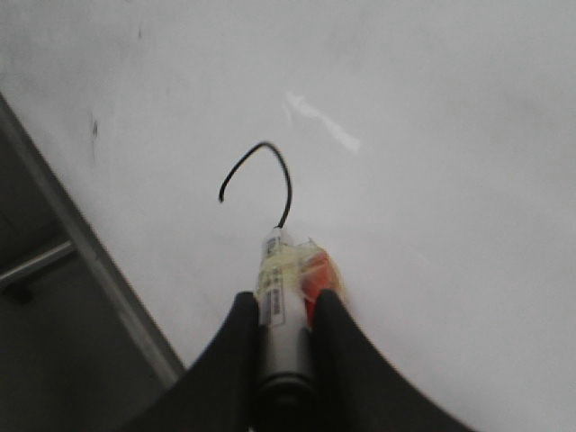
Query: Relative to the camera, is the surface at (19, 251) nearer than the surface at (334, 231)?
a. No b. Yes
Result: a.
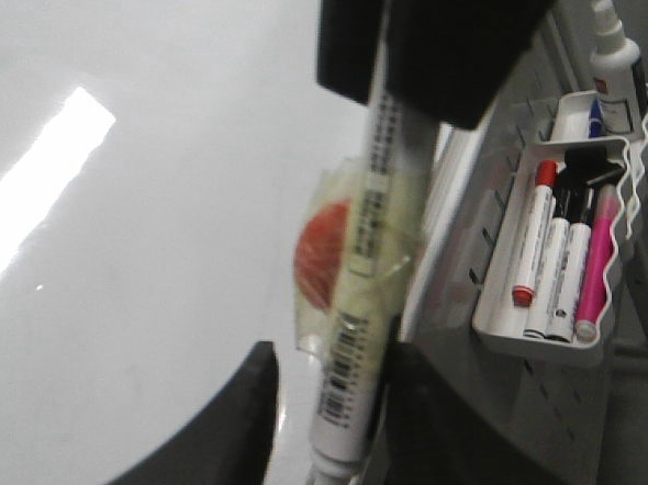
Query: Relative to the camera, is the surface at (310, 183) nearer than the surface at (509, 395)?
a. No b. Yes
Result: b.
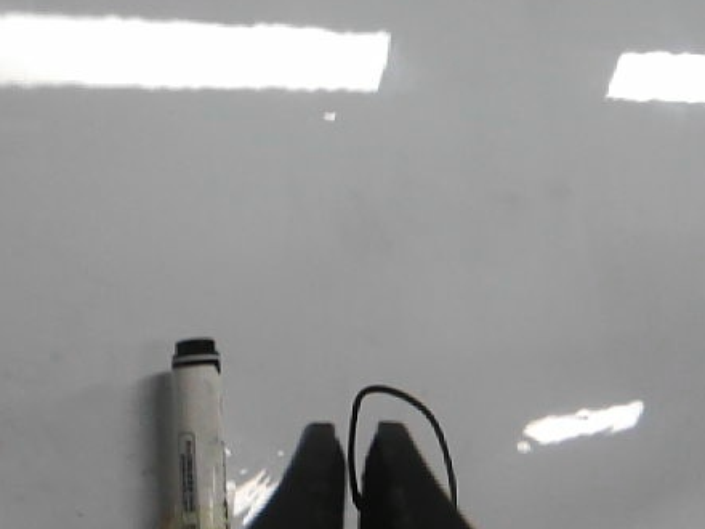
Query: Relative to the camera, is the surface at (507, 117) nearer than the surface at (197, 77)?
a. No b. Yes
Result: a.
